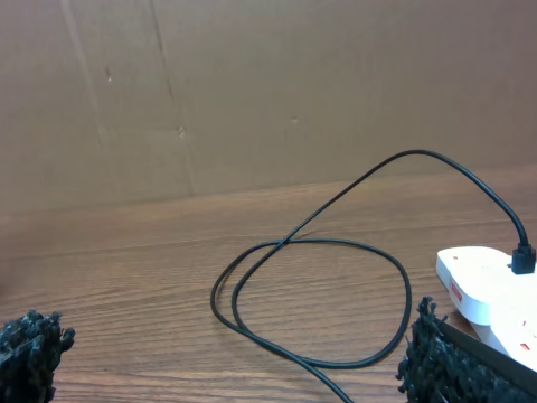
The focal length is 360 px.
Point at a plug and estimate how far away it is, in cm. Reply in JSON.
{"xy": [525, 252], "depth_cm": 26.4}
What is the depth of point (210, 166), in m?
0.638
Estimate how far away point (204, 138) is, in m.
0.618
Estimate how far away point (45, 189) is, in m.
0.697
